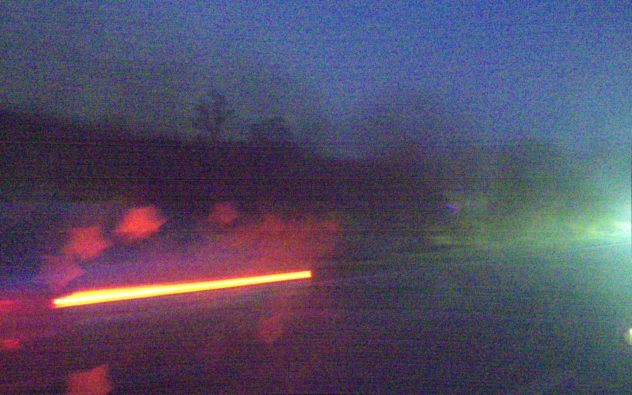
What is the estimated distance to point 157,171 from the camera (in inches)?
401

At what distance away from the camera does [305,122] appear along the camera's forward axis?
12109mm

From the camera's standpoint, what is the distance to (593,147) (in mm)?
24238

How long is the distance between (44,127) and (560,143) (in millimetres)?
27306

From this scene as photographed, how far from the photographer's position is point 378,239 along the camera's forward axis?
11.2 metres

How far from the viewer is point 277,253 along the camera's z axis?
318cm

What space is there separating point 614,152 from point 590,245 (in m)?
17.7

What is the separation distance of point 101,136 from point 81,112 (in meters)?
0.86

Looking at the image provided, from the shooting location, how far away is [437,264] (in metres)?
7.67

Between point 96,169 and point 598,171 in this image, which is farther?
point 598,171

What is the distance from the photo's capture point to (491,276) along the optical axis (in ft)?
21.1

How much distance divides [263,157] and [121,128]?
4.43 m

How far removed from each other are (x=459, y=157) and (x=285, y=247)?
10.4m

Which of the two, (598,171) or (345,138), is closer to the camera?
(345,138)

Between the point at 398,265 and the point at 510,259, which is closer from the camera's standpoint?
the point at 398,265

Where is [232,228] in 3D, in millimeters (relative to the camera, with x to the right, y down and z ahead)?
(-808, 261, 3064)

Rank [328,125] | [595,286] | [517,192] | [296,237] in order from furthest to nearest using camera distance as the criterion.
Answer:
[517,192] → [328,125] → [595,286] → [296,237]

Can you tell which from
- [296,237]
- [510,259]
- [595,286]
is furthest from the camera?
[510,259]

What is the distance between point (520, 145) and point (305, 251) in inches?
791

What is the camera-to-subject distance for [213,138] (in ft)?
37.8

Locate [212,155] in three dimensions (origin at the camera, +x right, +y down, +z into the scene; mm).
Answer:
(-3596, -1454, 10948)

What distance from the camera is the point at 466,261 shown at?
8.14 metres

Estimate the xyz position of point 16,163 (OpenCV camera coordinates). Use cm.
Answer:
(-769, -90, 827)
